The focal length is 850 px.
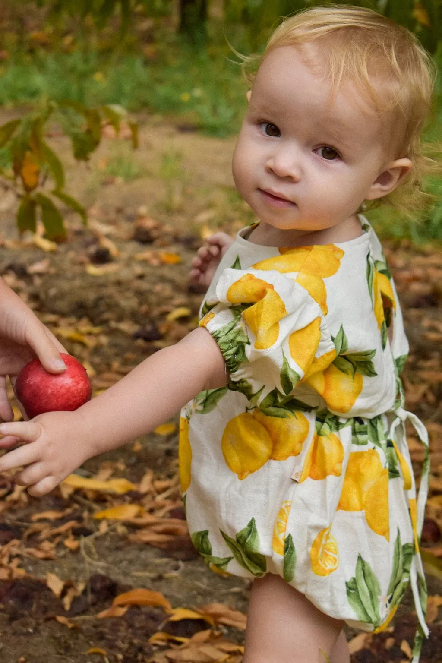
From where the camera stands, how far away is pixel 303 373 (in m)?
1.53

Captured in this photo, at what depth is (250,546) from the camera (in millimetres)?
1745

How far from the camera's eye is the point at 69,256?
435cm

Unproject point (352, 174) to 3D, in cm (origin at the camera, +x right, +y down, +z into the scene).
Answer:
(25, -30, 160)

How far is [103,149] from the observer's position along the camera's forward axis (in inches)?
231

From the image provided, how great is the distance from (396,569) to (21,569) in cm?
110

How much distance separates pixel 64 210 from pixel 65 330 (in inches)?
59.4

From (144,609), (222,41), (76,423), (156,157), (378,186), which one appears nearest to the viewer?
(76,423)

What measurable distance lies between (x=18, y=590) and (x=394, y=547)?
105 cm

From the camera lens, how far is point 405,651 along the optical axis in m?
2.23

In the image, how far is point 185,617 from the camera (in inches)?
88.8

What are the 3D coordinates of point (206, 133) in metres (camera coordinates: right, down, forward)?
(-0.11, -1.47, 6.29)

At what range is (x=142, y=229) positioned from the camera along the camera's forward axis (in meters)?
4.68

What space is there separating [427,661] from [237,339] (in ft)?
3.91

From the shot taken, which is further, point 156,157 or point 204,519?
point 156,157

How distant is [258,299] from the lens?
1526 millimetres

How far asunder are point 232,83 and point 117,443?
6090 millimetres

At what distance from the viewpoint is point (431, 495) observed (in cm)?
284

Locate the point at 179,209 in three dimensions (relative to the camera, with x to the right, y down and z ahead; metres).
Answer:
(-0.25, -0.73, 5.08)

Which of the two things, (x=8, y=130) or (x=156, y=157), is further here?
(x=156, y=157)

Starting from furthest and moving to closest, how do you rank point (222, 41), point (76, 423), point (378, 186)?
1. point (222, 41)
2. point (378, 186)
3. point (76, 423)

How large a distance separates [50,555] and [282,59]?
158 cm
